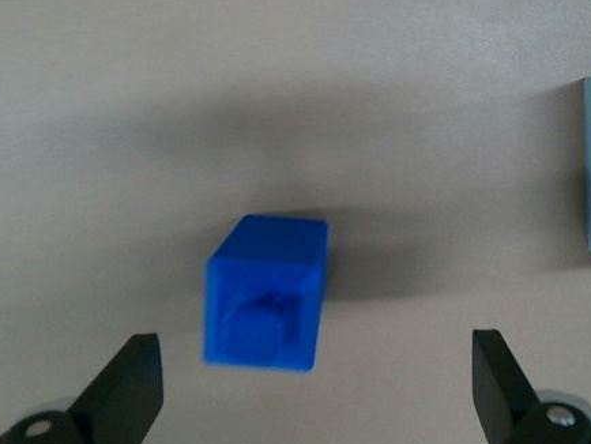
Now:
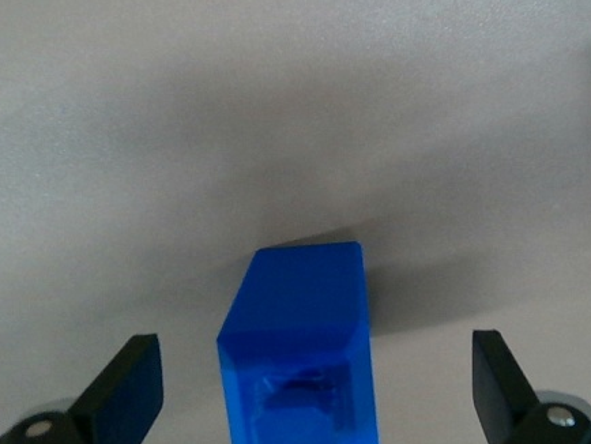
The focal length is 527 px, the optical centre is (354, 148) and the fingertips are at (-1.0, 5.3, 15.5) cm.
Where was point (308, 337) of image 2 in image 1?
[276, 270]
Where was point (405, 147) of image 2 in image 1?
[374, 152]
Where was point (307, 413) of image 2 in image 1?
[266, 316]
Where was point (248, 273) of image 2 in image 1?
[236, 228]
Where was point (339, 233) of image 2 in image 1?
[312, 212]
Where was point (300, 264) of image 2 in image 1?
[277, 229]
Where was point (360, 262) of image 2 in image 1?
[325, 232]
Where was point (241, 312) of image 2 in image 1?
[228, 246]
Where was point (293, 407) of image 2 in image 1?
[257, 311]
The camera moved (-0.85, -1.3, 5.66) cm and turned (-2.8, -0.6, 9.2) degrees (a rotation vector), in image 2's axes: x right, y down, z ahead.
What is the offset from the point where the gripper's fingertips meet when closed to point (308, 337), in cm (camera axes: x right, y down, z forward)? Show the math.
Match in image 1: (276, 270)
Lens distortion: small
Corrected for the turn = (276, 270) rotated by (2.8, 0.6, -9.2) degrees = (301, 253)
Shift in y = 253 - 337 = -84 px
Pixels from centre = 253 - 148 = 105 px
Depth = (focal length × move down - pixels from centre × move ahead) / shift = (527 × (-1.3) - 105 × 5.66) / (-84) = (-685.1 - 594.3) / (-84) = -1279.4 / (-84) = 15.2 cm
Right of the camera = (x - centre x) × depth / focal length = (308 - 354) × 15.2 / 527 = -1.3 cm
Down from the camera = (y - centre y) × depth / focal length = (337 - 148) × 15.2 / 527 = 5.5 cm
From the fingertips = (right, down, depth) - fingertips = (-1.3, 5.5, 15.2) - (-1.0, 5.3, 15.5) = (-0.3, 0.2, -0.3) cm
Between the fingers? yes
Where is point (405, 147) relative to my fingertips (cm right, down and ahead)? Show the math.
Match in image 1: (374, 152)
Lens distortion: small
Corrected for the turn = (374, 152) rotated by (2.8, 0.6, -9.2) degrees = (378, 123)
Shift in x = 378 - 405 = -27 px
Pixels from centre = 378 - 354 = 24 px
Depth = (focal length × move right - pixels from centre × move ahead) / shift = (527 × (-0.85) - 24 × 5.66) / (-27) = (-447.95 - 135.84) / (-27) = -583.79 / (-27) = 21.6 cm
Right of the camera = (x - centre x) × depth / focal length = (405 - 354) × 21.6 / 527 = 2.1 cm
Down from the camera = (y - centre y) × depth / focal length = (147 - 148) × 21.6 / 527 = 0.0 cm
From the fingertips = (right, down, depth) - fingertips = (2.1, 0.0, 21.6) - (-1.0, 5.3, 15.5) = (3.1, -5.3, 6.1) cm
Between the fingers? no
